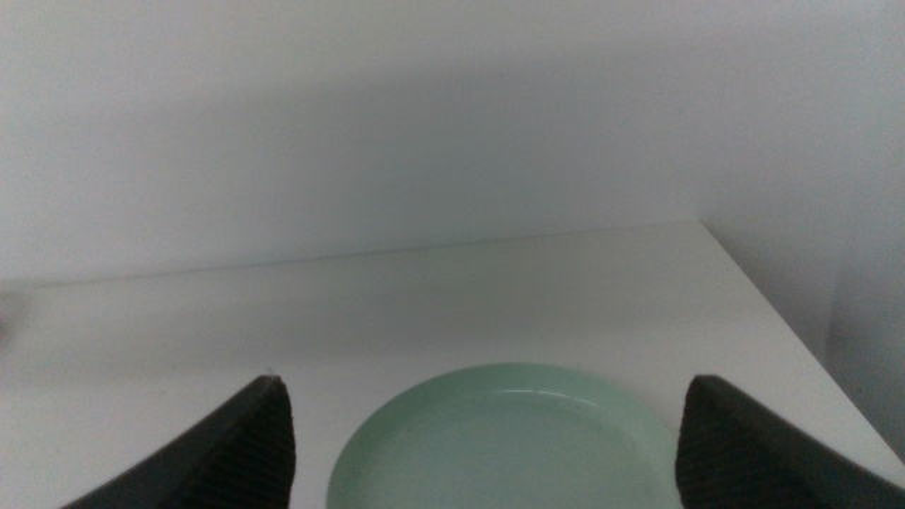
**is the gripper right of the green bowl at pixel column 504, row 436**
No.

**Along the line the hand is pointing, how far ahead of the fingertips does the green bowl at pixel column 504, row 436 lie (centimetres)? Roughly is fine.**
22

